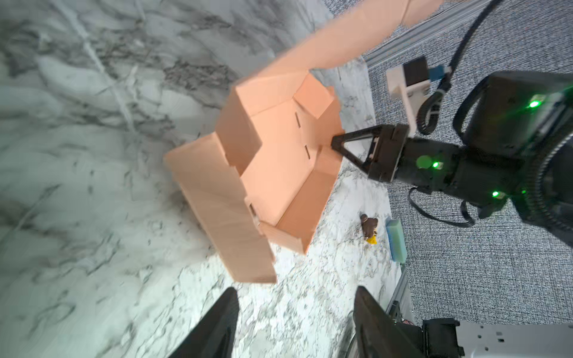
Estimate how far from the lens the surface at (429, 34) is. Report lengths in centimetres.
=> 65.3 cm from the camera.
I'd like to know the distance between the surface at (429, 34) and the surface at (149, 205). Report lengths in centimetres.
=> Looks like 88.2 cm.
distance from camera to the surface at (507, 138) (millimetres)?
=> About 176 mm.
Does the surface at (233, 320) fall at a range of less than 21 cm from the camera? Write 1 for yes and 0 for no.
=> 1
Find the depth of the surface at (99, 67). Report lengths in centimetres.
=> It's roughly 12.8 cm from the lens.
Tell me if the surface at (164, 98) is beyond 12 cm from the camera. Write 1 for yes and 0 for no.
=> 1
